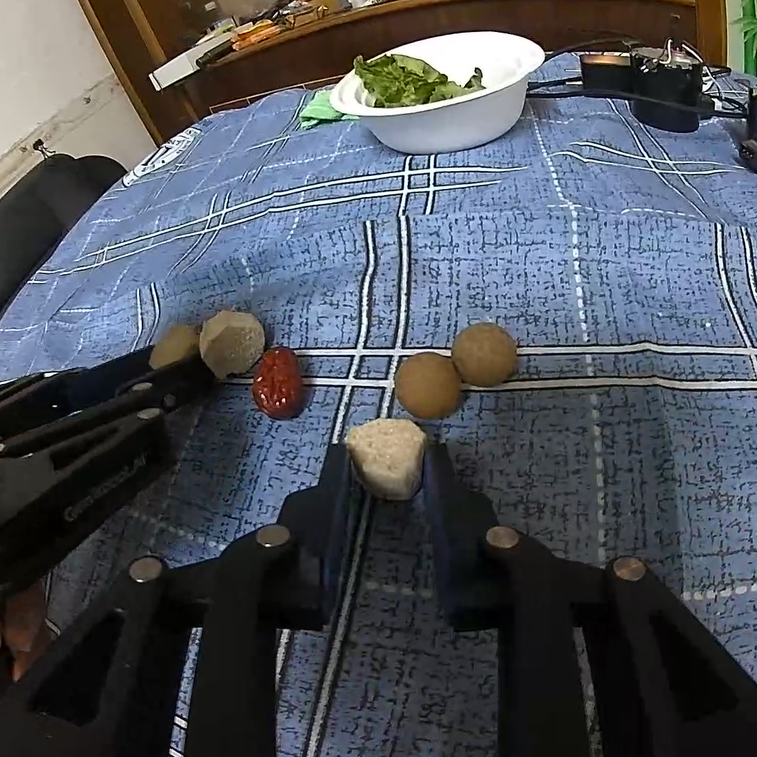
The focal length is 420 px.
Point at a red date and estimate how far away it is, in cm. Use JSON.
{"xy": [279, 384], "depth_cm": 13.8}
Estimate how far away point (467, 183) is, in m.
0.207
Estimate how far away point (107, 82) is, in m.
0.966
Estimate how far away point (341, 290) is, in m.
0.166
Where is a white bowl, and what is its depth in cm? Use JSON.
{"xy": [442, 121], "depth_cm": 20.2}
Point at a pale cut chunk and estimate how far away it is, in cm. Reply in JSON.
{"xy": [388, 457], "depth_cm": 10.9}
